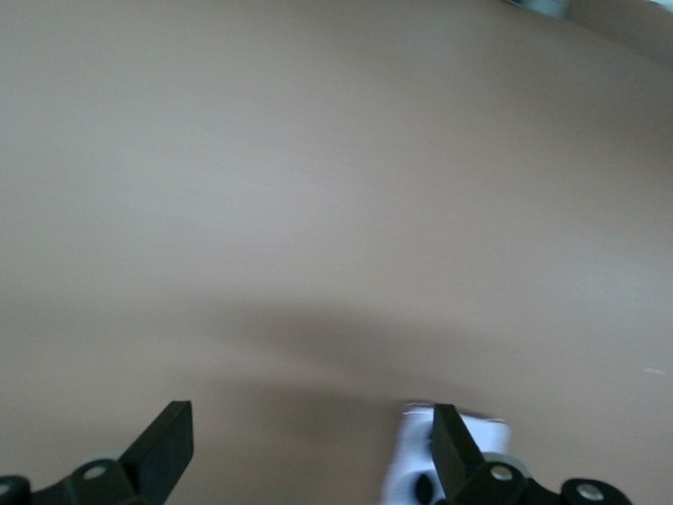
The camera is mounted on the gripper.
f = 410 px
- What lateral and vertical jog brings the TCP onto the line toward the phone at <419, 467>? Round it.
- right by 0.07 m / down by 0.12 m
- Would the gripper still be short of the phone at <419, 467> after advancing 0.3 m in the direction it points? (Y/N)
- N
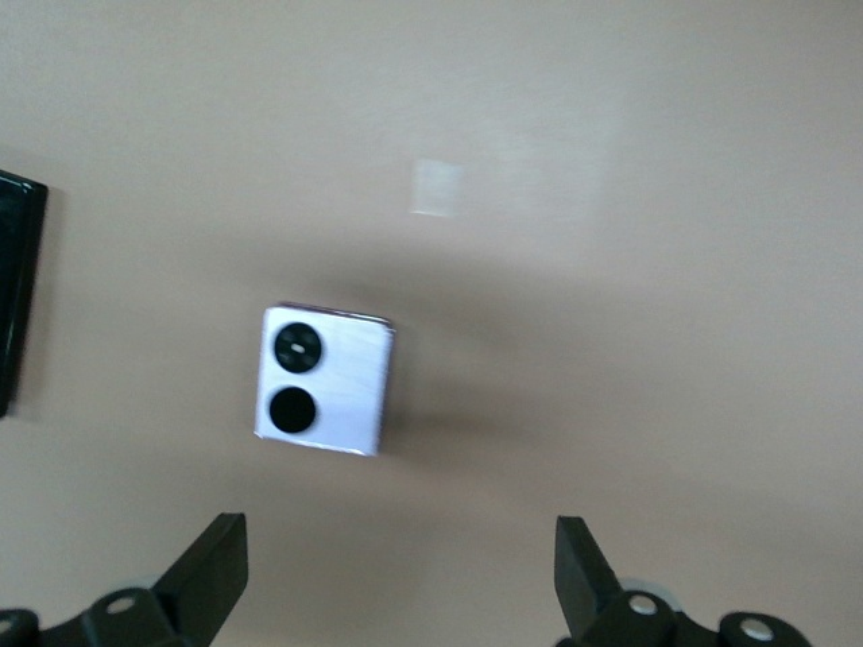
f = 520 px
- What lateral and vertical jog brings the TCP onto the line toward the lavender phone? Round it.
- left by 0.06 m / up by 0.02 m
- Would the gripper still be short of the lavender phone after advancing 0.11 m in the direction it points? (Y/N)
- Y
